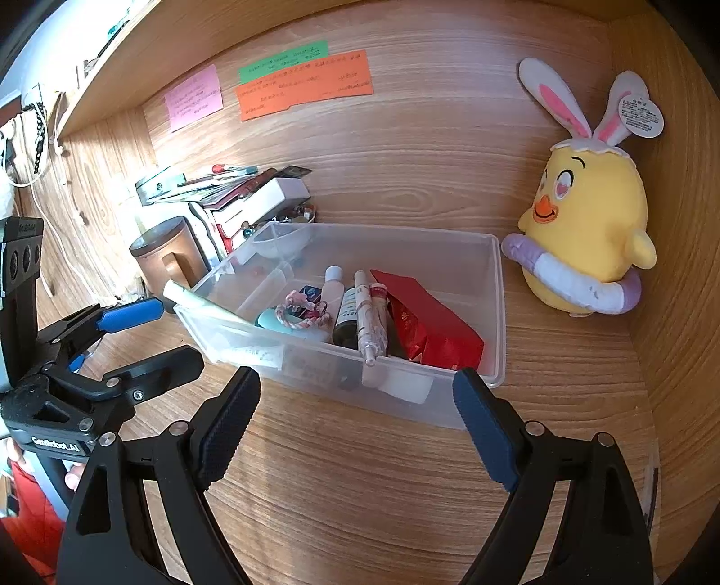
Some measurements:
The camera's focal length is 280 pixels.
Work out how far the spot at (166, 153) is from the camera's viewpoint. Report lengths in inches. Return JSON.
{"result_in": 16.1}
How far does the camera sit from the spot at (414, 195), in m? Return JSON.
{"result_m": 0.350}
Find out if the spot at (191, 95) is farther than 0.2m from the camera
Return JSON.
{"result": true}
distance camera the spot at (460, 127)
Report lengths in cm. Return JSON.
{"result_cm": 27.1}
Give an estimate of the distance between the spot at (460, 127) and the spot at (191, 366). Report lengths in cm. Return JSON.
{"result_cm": 35.2}
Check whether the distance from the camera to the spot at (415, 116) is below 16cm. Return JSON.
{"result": false}
